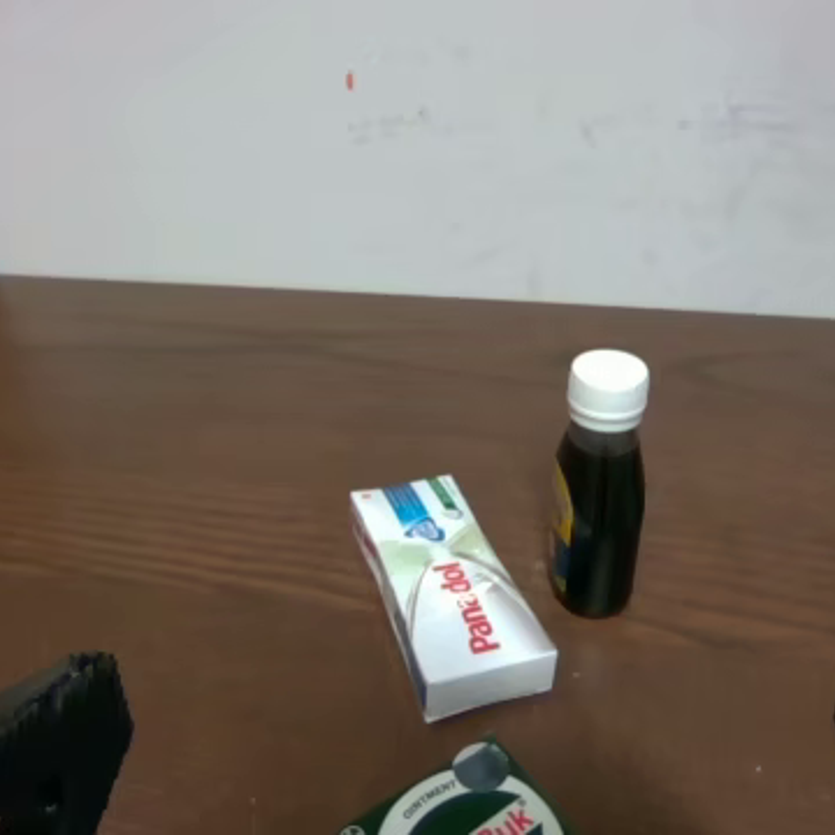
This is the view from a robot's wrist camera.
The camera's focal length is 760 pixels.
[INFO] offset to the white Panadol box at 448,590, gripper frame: Left 6 mm, down 117 mm, forward 165 mm.
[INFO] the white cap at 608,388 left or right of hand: Right.
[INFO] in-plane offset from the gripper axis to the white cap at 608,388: Right 52 mm, down 37 mm.
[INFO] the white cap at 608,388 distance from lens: 271 mm.
